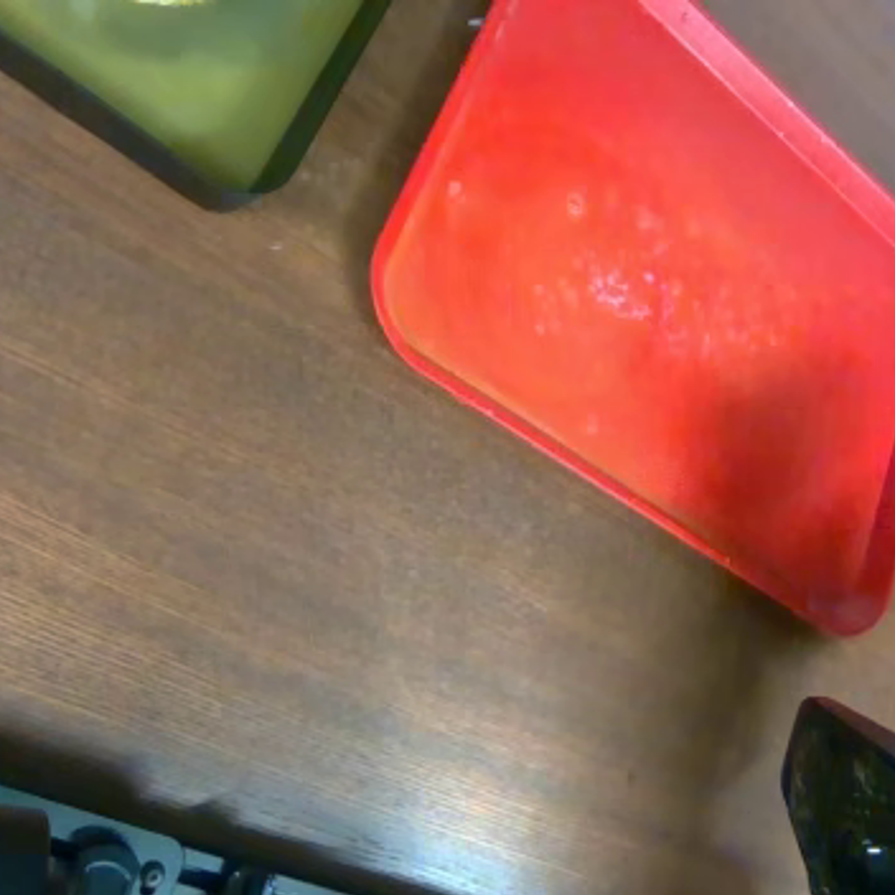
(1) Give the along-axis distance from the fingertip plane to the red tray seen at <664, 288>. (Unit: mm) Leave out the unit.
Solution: 408
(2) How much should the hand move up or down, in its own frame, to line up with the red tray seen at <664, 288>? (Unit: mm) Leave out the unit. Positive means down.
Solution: 50
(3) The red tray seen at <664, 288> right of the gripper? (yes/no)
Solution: Yes
